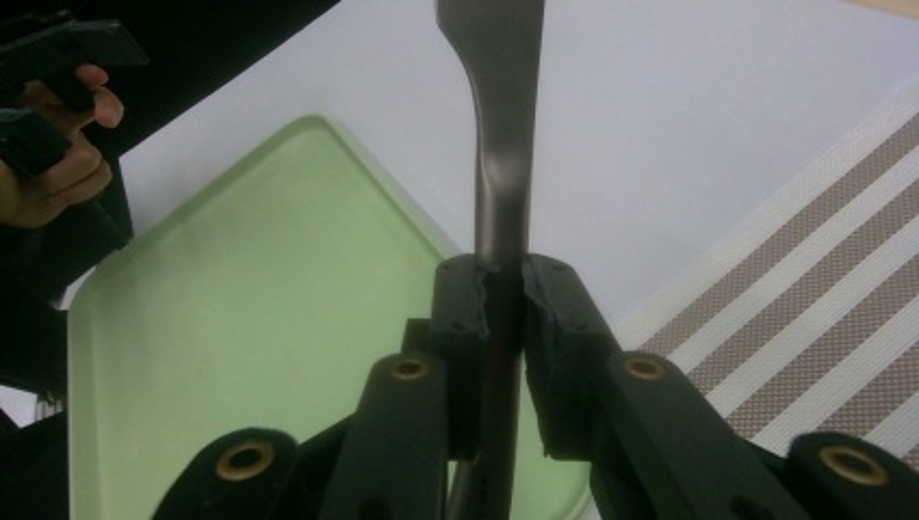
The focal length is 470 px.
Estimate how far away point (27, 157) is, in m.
0.24
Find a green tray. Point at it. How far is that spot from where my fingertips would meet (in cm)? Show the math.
Where the fingertips would meet: pixel (496, 287), depth ≈ 11.2 cm
Green tray: pixel (237, 319), depth ≈ 32.4 cm
Ahead = object depth - fingertip depth = 32.4 - 11.2 = 21.2 cm
Right of the fingertips ≈ -16.1 cm
Down from the fingertips ≈ 3.5 cm
Total distance = √(ahead² + right² + down²) = √(21.2² + (-16.1)² + 3.5²) = 26.8 cm
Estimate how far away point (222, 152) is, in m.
0.45
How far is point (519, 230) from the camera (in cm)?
8.3
